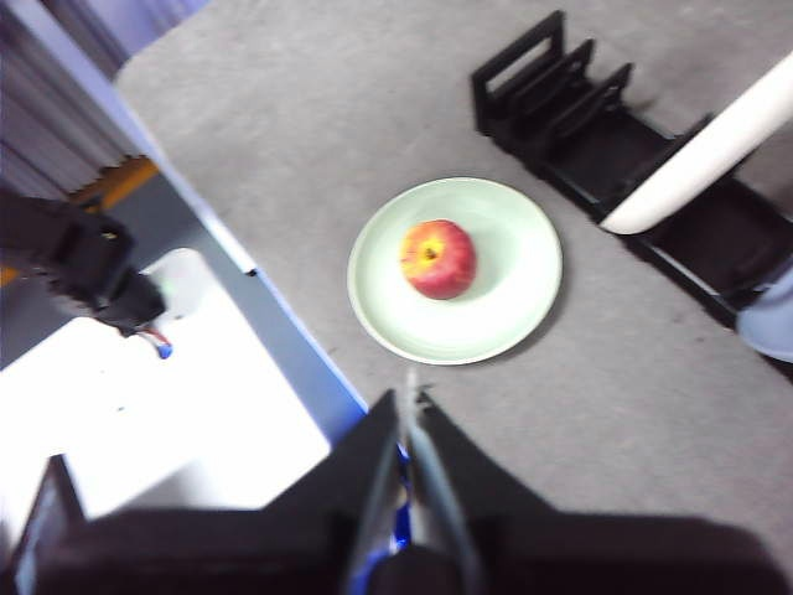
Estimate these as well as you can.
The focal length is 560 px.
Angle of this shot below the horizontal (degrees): 63
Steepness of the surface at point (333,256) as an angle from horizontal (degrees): 0
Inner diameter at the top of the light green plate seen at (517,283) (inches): 7.4
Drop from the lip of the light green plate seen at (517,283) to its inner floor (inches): 0.8
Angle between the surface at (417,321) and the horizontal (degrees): 5
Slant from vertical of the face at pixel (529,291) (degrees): 71
